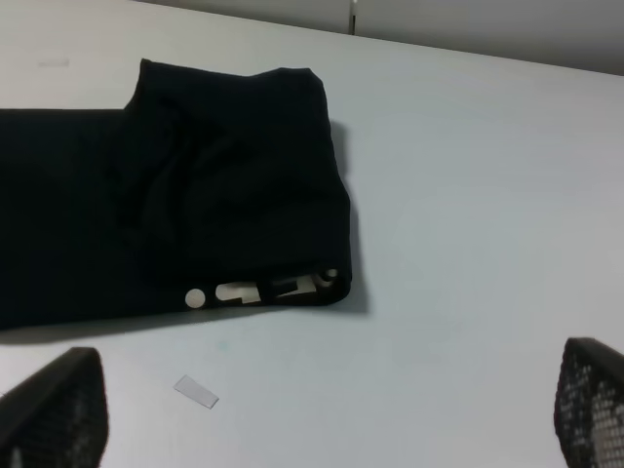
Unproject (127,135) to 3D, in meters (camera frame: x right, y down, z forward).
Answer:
(-0.153, -0.081, 0.488)

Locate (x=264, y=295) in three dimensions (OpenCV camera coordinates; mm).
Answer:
(-36, 45, 432)

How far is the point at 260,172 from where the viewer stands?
1.537ft

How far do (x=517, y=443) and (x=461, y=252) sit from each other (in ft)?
0.513

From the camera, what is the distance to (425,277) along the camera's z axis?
467 millimetres

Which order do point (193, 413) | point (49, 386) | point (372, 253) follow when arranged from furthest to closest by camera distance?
point (372, 253) → point (193, 413) → point (49, 386)

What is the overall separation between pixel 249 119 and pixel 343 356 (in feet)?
0.670

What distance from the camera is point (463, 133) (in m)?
0.582

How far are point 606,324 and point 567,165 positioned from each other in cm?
17.3

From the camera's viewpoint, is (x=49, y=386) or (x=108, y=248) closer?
(x=49, y=386)

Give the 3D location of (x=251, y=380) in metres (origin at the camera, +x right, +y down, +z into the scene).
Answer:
(-0.043, 0.099, 0.405)

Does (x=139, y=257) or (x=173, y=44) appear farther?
(x=173, y=44)

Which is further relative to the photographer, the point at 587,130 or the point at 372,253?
the point at 587,130

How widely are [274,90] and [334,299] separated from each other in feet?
0.617

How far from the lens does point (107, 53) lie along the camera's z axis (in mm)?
640

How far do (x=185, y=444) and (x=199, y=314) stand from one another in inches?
3.74

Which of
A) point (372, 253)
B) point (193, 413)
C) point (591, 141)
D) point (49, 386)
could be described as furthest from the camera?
point (591, 141)

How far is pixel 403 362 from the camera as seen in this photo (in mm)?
419

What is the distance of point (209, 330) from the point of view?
0.429 m

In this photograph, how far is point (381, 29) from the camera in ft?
2.259

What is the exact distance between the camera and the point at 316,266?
0.432m

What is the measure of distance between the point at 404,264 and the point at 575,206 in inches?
6.77

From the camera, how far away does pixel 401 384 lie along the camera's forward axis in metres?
0.408
